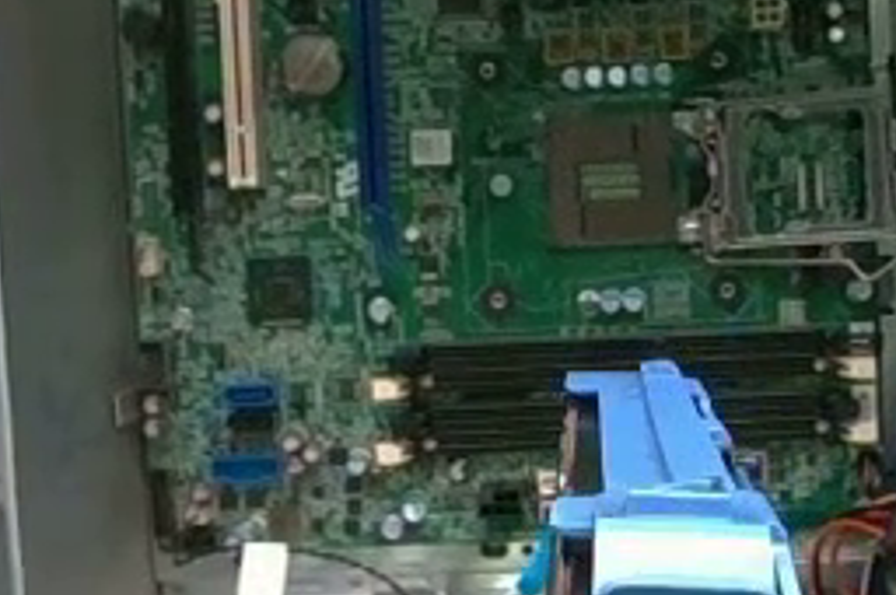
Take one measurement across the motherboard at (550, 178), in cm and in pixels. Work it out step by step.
Actual span ≈ 24.5 cm
Edges: (135, 194), (894, 165)
Apparent span = √((894 - 135)² + (194 - 165)²) = 760 px
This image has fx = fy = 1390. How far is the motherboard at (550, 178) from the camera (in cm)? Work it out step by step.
Distance from the camera = focal length · actual span / apparent span = 1390 · 24.5 / 760 = 44.8 cm
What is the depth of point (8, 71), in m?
0.370
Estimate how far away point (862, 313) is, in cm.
45.2
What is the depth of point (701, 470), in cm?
14.8
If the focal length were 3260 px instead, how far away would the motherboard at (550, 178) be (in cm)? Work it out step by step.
Distance from the camera = focal length · actual span / apparent span = 3260 · 24.5 / 760 = 105.1 cm
